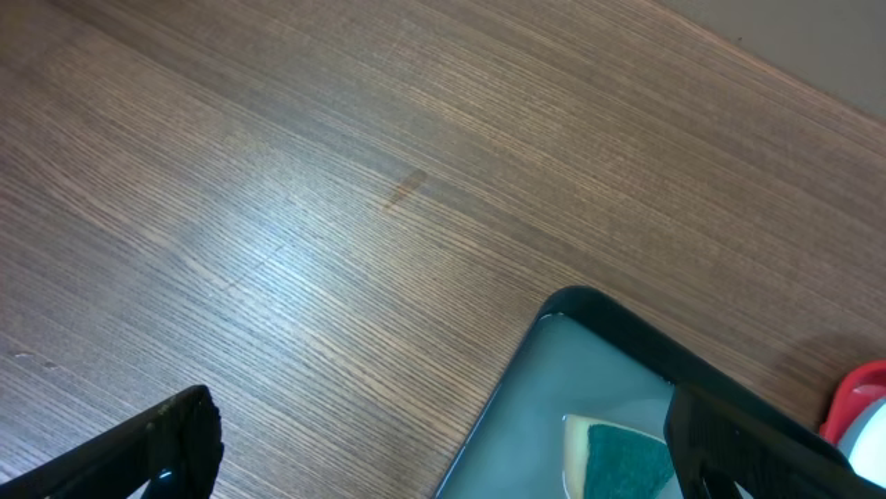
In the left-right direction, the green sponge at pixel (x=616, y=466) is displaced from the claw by 8.8 cm right.
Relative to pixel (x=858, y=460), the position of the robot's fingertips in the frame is higher.
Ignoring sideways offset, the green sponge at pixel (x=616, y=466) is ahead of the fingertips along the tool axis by 8.4 cm.
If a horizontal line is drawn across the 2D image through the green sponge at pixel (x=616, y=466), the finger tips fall above it.
